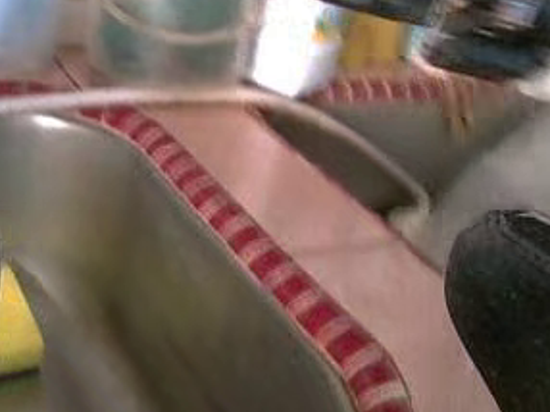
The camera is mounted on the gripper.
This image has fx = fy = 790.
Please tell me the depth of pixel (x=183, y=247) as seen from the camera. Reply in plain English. The z-distance from the camera to pixel (x=183, y=247) is 395mm.
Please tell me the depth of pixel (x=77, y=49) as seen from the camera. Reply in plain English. The z-distance from the camera to pixel (x=77, y=49) is 475mm.
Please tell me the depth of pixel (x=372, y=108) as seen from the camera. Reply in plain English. The z-distance from the camera to pixel (x=372, y=108) is 601mm.
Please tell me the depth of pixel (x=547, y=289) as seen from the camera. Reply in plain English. The z-distance from the camera to pixel (x=547, y=289) is 88mm.
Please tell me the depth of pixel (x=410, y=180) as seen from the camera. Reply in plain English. The z-distance from the camera to pixel (x=410, y=180) is 646mm.
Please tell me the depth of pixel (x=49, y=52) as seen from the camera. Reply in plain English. The z-distance from the camera to pixel (x=49, y=52) is 465mm.
